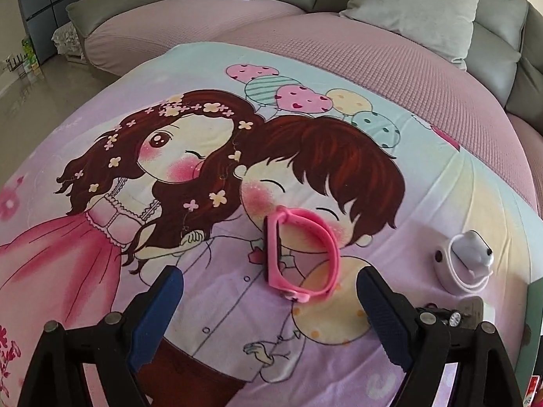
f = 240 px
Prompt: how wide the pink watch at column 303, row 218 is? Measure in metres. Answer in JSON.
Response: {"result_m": 0.05}

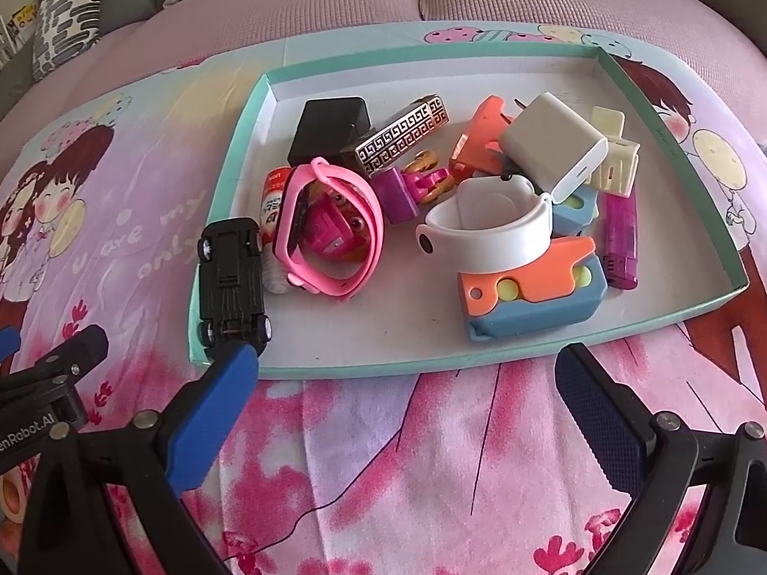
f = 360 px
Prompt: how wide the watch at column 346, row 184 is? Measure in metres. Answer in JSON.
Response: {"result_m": 0.05}

